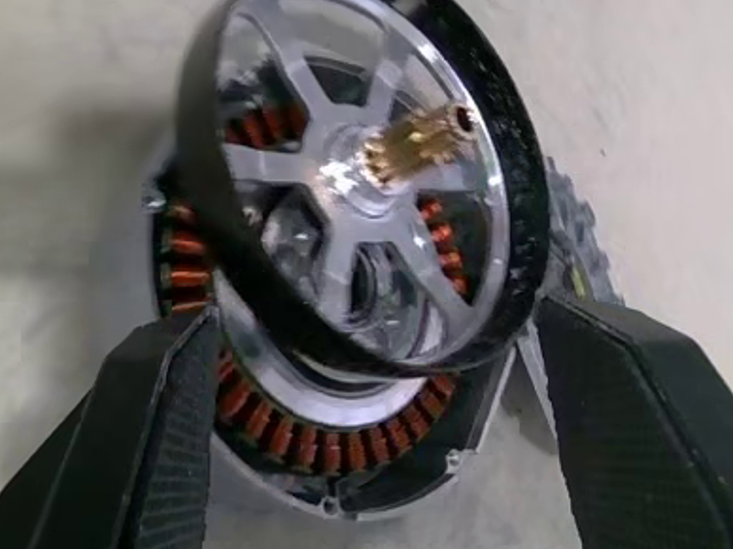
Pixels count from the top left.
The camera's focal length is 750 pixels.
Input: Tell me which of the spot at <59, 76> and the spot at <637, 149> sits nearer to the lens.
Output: the spot at <59, 76>
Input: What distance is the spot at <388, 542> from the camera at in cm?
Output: about 16.3 cm
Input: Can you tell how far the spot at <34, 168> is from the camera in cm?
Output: about 13.6 cm
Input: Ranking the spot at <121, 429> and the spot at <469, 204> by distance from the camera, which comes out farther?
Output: the spot at <469, 204>
